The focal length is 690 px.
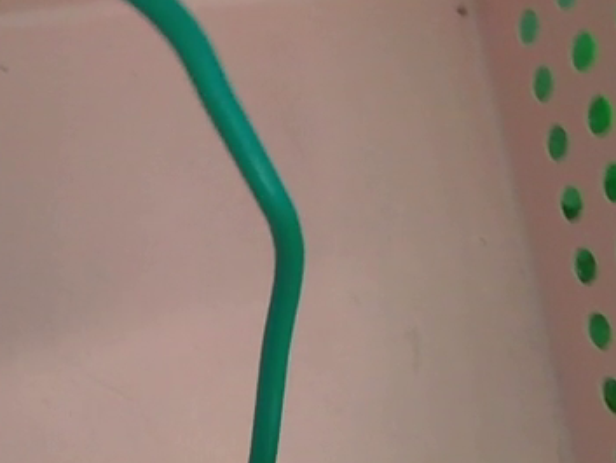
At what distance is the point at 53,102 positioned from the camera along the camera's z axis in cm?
17.0

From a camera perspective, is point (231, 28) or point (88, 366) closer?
point (88, 366)

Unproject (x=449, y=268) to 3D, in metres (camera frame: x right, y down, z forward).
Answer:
(0.035, 0.009, 0.176)

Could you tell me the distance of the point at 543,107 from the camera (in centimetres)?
17.1

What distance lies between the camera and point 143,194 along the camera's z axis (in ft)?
0.553

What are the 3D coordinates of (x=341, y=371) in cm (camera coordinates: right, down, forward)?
(0.8, 3.4, 16.6)

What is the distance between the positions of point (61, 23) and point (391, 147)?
90 mm

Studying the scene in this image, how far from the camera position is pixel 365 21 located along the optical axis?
18.8 centimetres

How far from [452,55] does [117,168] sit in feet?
0.306

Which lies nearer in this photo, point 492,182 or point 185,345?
point 185,345

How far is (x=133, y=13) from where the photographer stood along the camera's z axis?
0.178 metres

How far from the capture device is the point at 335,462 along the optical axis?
0.161m

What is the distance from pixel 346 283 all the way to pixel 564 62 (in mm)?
70

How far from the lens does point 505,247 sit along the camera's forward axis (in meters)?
0.180

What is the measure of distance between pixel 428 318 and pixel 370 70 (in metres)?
0.066

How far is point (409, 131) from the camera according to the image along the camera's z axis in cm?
18.3

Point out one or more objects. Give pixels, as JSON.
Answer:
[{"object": "green cable", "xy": [283, 289]}]
